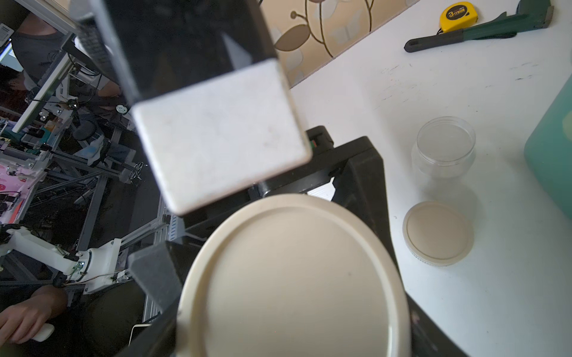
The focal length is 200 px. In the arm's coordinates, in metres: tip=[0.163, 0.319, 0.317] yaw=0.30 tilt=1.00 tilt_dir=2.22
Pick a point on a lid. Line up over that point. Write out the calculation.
Lid: at (438, 229)
Going straight down, the gripper lands at: (378, 281)
Error right in the image ~ 0.095 m
Error up in the image ~ 0.061 m
Image right, in the arm's axes = (cos(yaw), sin(yaw)) = (cos(0.30), sin(0.30)) = (0.955, 0.296)
Image up, in the arm's axes = (-sin(yaw), cos(yaw)) = (-0.296, 0.955)
Move = error right * image right + error up * image up = 0.095 * (0.955, 0.296) + 0.061 * (-0.296, 0.955) = (0.073, 0.086) m
Target = tip + move = (0.163, 0.319) + (0.073, 0.086) = (0.236, 0.405) m
Distance to move = sqrt(0.073**2 + 0.086**2) = 0.113 m
Lined up before the move (within 0.02 m)? 0.113 >= 0.02, so no
